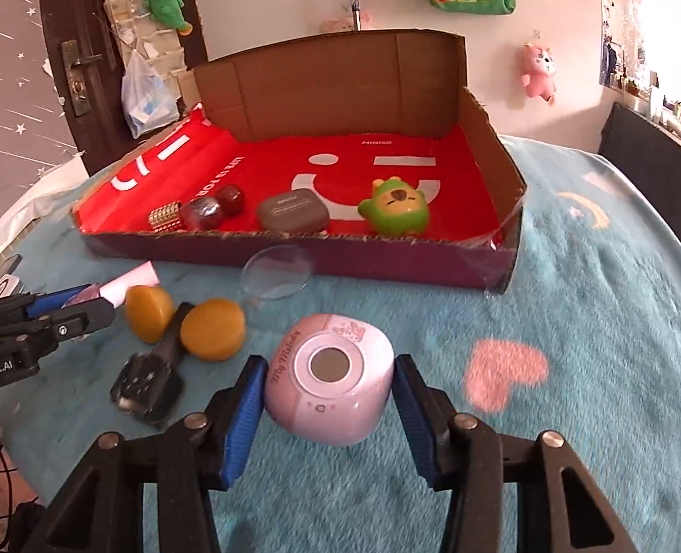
Which of the dark nail polish bottle at pixel (151, 378) or the glittery bottle at pixel (207, 212) is the shorter distance from the camera?
1: the glittery bottle
2: the dark nail polish bottle
2
Guess how far the teal plush cloth at pixel (581, 337) is from the lens.
1: 6.5 centimetres
2: 13.7 centimetres
2
What distance separates the glittery bottle at pixel (207, 212) from the teal plush cloth at pixel (581, 337)?
1: 27.4 centimetres
2: 5.2 centimetres
3: 9.0 centimetres
4: 15.7 centimetres
1
From the camera, how far is the gold studded cylinder at pixel (166, 217)?
1: 33.5 centimetres
2: 23.5 centimetres
2
Is the separation between the cardboard box at pixel (363, 265) and the camera under 30 centimetres?
1: Yes
2: No
1
Pick the farther one: the grey case at pixel (292, 209) or the point at (431, 459).
1: the grey case at pixel (292, 209)
2: the point at (431, 459)
1
So which is further, the point at (425, 245) or the point at (543, 104)?
1: the point at (425, 245)
2: the point at (543, 104)
2
